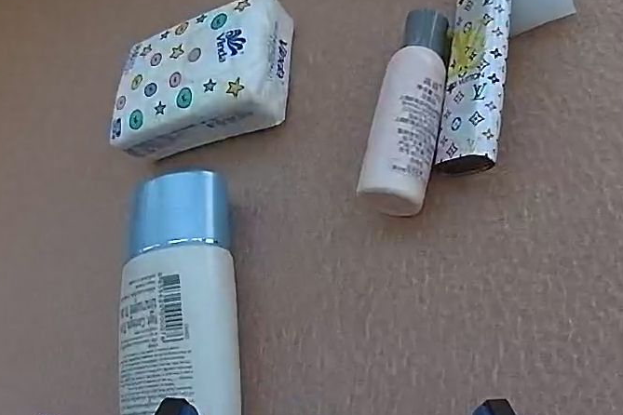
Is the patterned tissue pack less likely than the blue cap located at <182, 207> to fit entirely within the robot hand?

Yes.

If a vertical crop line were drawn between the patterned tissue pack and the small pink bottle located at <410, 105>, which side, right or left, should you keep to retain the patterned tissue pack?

Left.

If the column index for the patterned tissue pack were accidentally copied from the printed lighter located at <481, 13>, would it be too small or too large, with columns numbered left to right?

Too large.

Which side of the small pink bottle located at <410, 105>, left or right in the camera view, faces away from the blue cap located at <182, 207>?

Right.

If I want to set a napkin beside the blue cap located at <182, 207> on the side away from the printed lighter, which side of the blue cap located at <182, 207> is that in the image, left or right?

Left.

